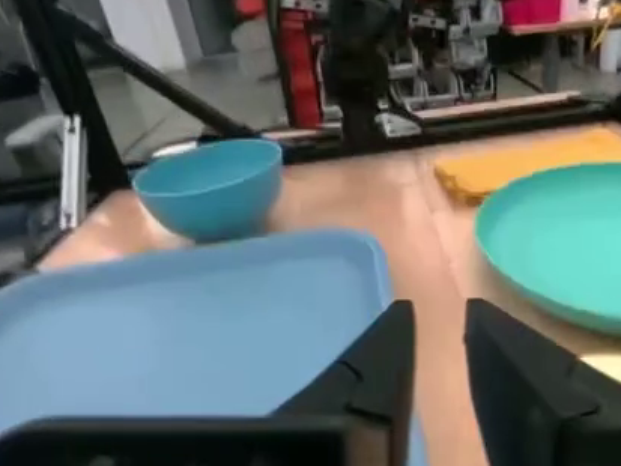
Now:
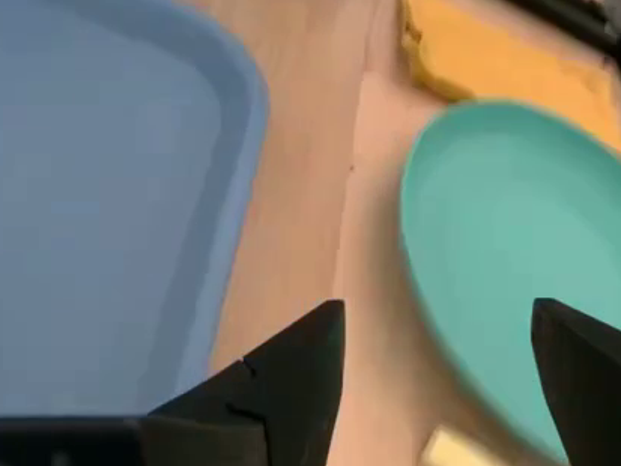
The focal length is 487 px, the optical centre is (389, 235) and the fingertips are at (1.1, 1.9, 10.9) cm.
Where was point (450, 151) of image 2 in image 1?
[504, 218]
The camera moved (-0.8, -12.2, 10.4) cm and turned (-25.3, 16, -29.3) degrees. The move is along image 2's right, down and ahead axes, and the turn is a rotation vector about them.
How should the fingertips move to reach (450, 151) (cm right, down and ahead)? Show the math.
Same point in image 1: (504, 218)
Lens distortion: small
Without the rotation = (504, 218) rotated by (25.3, -16, 29.3) degrees = (425, 27)
Parallax in y = 27 − 151 = -124 px
Pixels from centre = 27 − 235 = -208 px
Depth = (focal length × move down − pixels from centre × move ahead) ÷ parallax = (487 × (-12.2) − (-208) × 10.4) ÷ (-124) = (-5941.4 − (-2163.2)) ÷ (-124) = -3778.2 ÷ (-124) = 30.5 cm
Right of the camera = (x − centre x) × depth ÷ focal length = (450 − 389) × 30.5 ÷ 487 = 3.8 cm
Down from the camera = (y − centre y) × depth ÷ focal length = (151 − 235) × 30.5 ÷ 487 = -5.3 cm
Offset = (right, down, depth) − fingertips = (3.8, -5.3, 30.5) − (1.1, 1.9, 10.9) = (2.7, -7.2, 19.6) cm
Between the fingers? no
